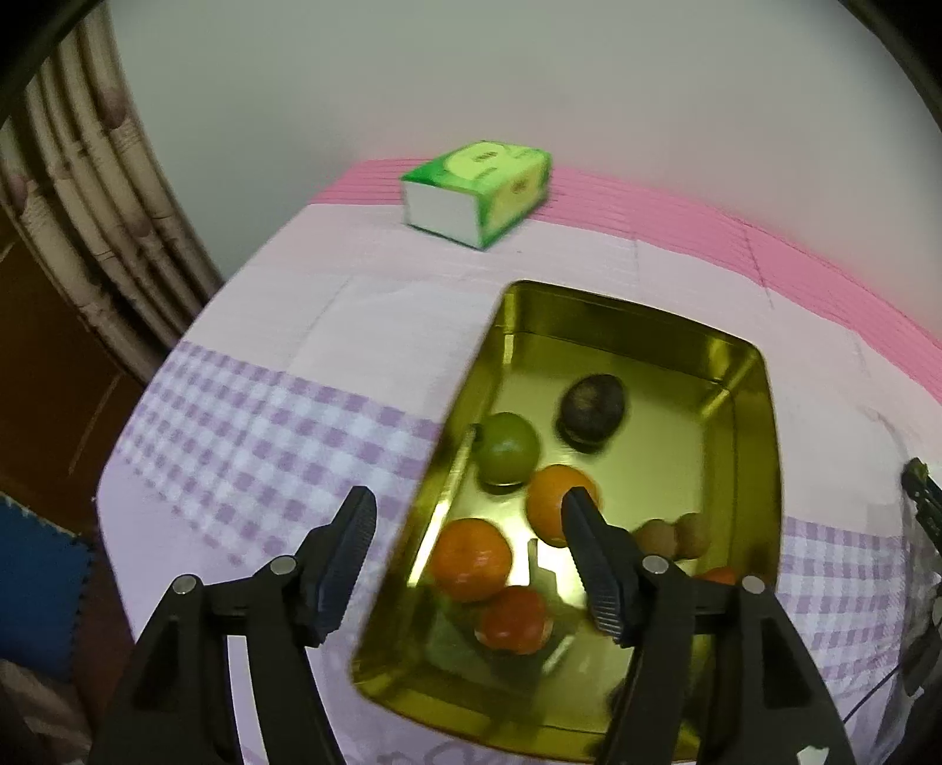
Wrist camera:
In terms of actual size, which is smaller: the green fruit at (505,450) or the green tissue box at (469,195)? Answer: The green fruit.
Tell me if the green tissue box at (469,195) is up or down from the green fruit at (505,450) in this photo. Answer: Up.
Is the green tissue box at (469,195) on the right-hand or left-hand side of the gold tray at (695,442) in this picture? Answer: Left.
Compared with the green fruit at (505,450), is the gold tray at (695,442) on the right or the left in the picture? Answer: Right.
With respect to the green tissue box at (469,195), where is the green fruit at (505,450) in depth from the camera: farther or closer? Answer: Closer.
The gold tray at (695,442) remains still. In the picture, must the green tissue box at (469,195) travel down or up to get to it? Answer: Down.
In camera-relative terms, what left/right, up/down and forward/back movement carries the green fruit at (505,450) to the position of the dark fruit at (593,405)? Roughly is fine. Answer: 5 centimetres to the right, 2 centimetres up and 1 centimetre forward.
